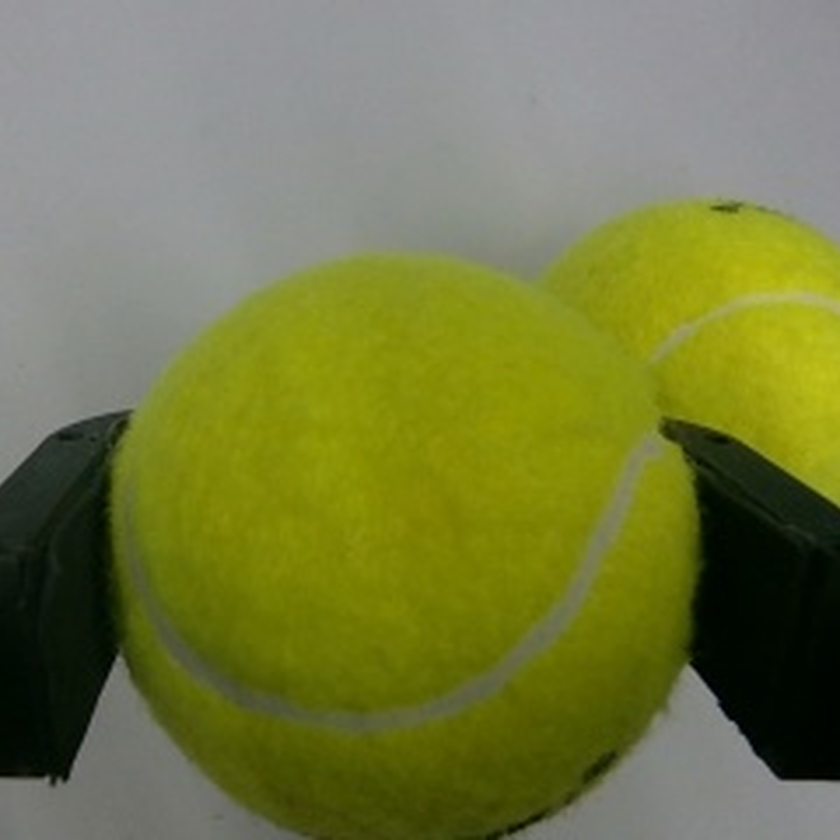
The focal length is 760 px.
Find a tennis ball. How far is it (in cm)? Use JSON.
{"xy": [407, 516], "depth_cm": 6.8}
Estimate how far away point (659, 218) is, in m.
0.129
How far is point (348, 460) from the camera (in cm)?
7.0
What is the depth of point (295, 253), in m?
0.166
